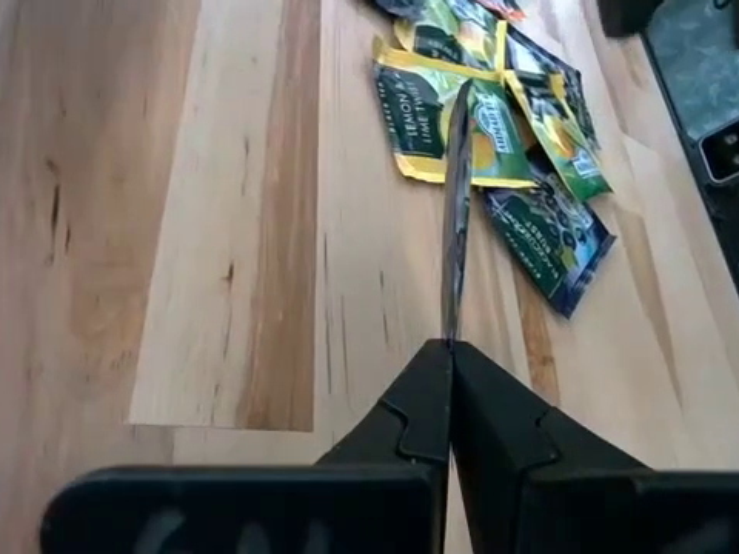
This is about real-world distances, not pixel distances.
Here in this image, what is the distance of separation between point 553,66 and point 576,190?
10.7cm

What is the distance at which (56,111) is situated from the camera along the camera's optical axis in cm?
13.2

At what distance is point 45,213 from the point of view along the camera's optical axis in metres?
0.121

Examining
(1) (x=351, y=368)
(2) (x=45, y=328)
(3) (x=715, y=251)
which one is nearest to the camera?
(2) (x=45, y=328)

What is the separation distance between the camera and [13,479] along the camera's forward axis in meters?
0.099

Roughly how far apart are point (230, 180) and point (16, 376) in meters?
0.072

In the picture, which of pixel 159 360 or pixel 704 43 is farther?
pixel 704 43

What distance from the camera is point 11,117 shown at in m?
0.125

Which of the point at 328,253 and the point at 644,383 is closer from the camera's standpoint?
the point at 328,253

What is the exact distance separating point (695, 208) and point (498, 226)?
230 millimetres

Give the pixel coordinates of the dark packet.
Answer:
[450,325]

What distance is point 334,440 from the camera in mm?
135

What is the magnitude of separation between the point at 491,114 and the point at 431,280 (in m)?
0.097

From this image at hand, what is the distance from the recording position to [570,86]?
0.976ft

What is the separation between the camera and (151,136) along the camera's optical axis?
14.2 centimetres

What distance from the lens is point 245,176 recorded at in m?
0.153

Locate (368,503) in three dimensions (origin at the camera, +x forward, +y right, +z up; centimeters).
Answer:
(3.4, 0.0, -1.6)

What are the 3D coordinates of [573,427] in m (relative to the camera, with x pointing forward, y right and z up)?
(0.066, 0.028, -0.021)
